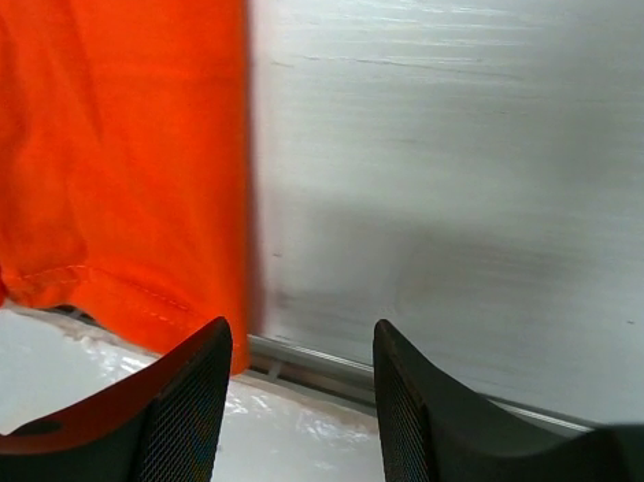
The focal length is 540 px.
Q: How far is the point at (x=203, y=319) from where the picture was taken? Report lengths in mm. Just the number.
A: 173
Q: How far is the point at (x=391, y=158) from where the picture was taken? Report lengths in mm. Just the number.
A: 125
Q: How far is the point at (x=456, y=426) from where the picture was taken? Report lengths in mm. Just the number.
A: 76
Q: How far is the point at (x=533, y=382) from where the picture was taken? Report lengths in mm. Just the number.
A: 144
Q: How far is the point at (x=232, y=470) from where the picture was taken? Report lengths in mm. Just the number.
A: 228
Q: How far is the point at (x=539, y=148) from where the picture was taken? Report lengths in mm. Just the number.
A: 111
